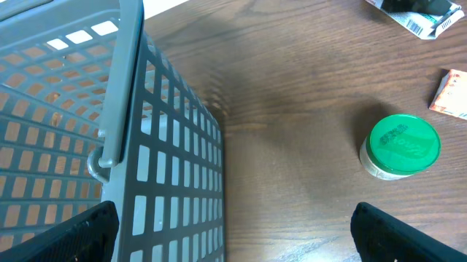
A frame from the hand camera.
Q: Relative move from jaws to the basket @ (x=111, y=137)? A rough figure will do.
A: left 67 mm, up 12 mm, forward 44 mm
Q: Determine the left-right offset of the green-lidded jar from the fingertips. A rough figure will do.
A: right 178 mm
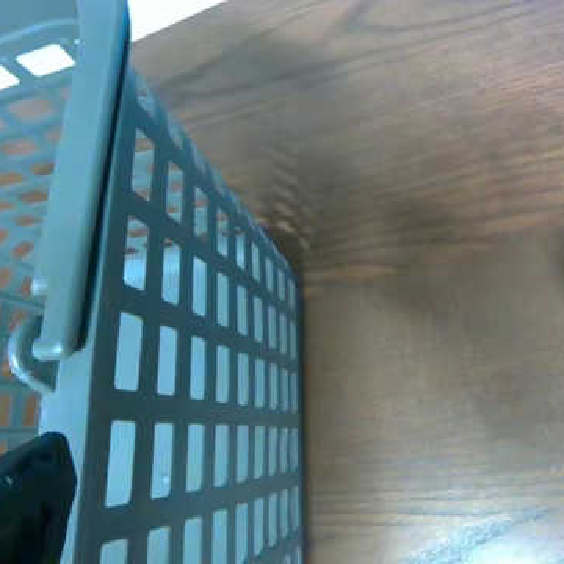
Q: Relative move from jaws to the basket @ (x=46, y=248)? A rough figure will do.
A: left 73 mm, up 21 mm, forward 54 mm
